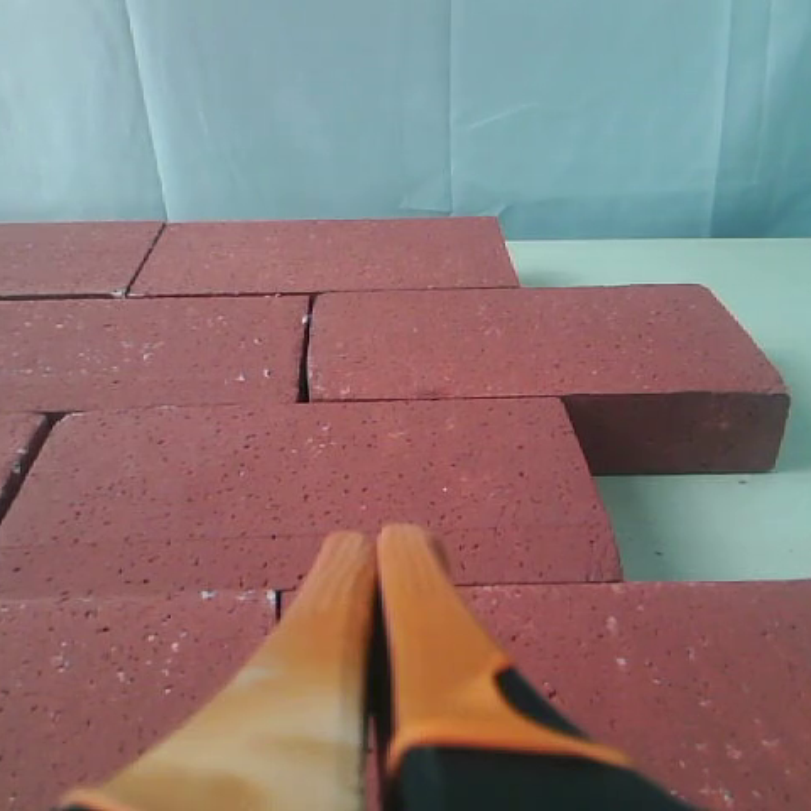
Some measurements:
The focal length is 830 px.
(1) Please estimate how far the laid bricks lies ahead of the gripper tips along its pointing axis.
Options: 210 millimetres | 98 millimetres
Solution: 210 millimetres
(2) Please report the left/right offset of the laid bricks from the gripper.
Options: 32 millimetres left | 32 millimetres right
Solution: 32 millimetres left
